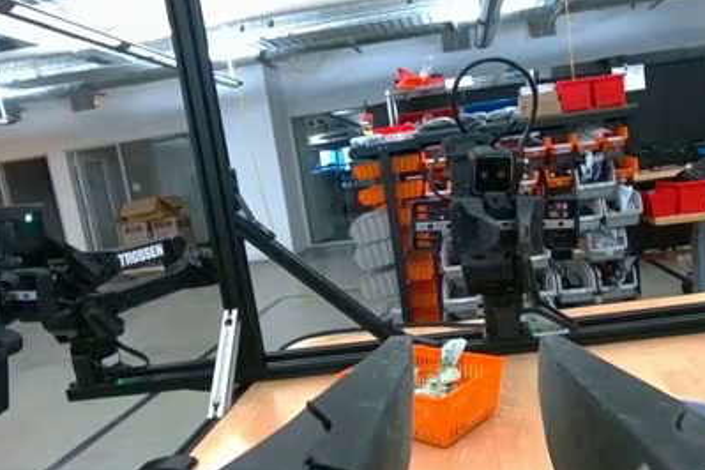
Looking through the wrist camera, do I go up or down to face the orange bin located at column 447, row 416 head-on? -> down
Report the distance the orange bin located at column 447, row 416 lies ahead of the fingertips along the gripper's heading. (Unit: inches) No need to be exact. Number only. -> 14
